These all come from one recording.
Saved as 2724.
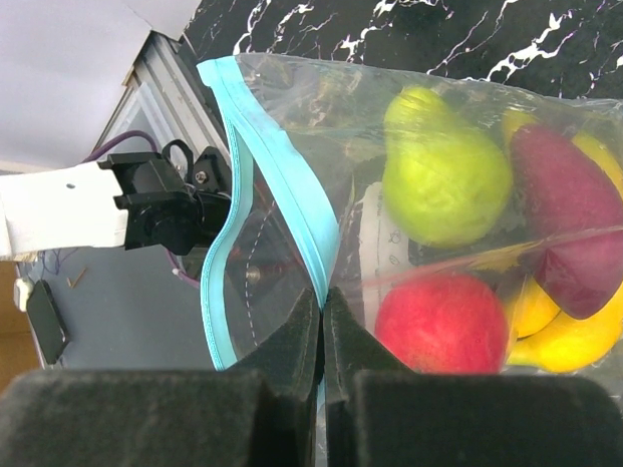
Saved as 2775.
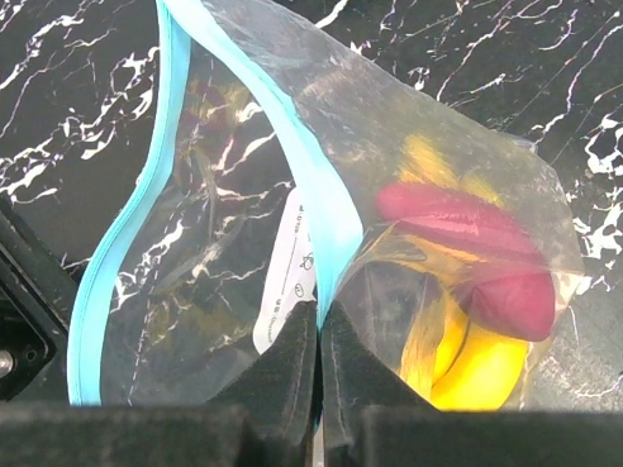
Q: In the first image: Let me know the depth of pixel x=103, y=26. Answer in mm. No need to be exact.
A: 591
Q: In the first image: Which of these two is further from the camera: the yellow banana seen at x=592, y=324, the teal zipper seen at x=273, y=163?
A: yellow banana
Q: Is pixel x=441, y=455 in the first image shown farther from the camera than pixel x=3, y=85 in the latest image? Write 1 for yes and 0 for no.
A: 0
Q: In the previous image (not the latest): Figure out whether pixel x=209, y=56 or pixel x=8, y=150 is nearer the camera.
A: pixel x=209, y=56
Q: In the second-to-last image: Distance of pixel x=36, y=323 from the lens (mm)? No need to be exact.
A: 795
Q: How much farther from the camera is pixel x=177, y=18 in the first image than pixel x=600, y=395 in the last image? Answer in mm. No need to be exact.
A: 284
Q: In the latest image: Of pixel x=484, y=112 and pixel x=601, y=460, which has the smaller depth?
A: pixel x=601, y=460
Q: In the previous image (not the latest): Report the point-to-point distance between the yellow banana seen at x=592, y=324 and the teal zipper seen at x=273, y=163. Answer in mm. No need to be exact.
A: 207
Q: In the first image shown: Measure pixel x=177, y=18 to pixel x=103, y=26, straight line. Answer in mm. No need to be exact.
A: 97
